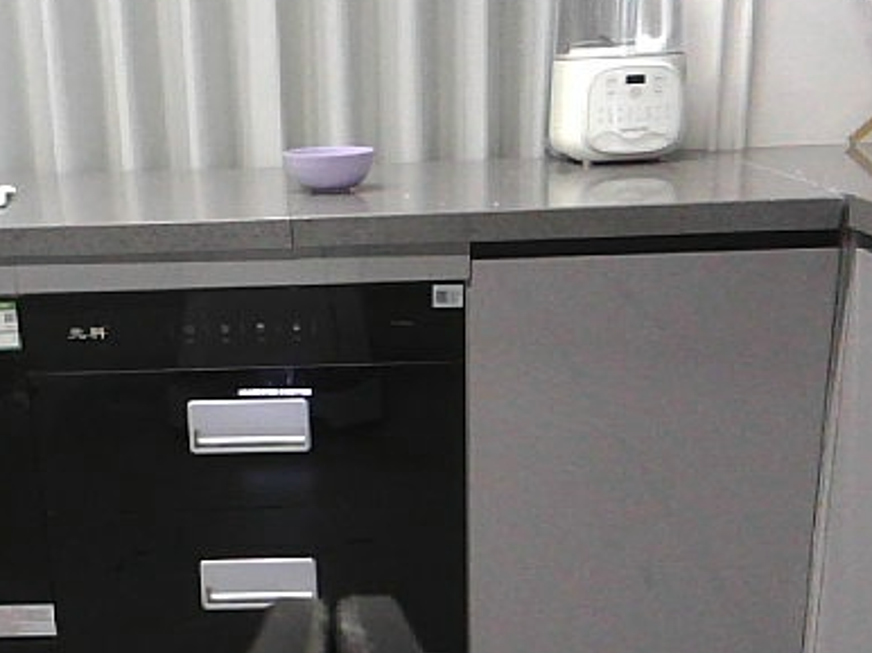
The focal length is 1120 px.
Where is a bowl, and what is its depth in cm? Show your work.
Location: (328, 170)
Edges: (288, 171), (370, 167)
Apparent span = √((370 - 288)² + (171 - 167)²) = 82 px
True span ≈ 11.5 cm
Depth = focal length × true span / apparent span = 1120 × 11.5 / 82 = 157.1 cm
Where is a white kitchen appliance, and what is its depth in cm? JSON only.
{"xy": [615, 107], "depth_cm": 174.4}
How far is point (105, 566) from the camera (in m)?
1.578
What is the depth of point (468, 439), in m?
1.492
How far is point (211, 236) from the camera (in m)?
1.412
